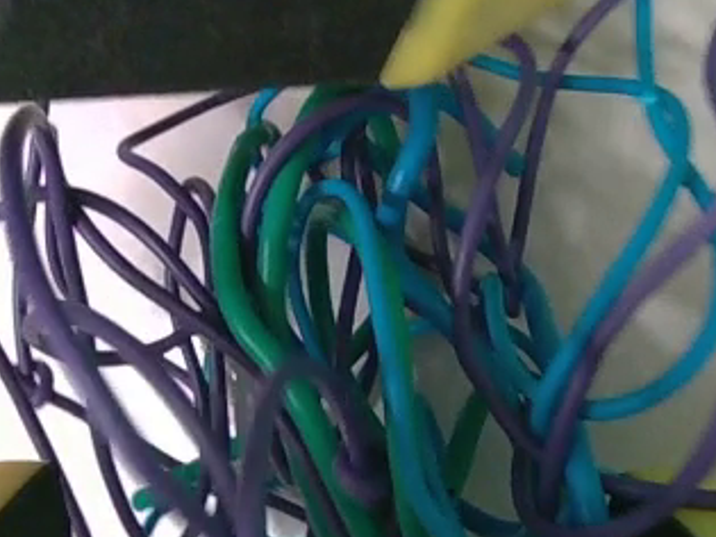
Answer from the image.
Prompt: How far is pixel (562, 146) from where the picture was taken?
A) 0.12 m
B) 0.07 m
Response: A

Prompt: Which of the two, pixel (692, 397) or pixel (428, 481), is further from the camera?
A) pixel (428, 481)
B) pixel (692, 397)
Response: B

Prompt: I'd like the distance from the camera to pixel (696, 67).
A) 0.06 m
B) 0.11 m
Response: B

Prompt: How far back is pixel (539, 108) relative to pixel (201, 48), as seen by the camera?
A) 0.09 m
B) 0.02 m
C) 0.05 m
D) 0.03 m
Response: C

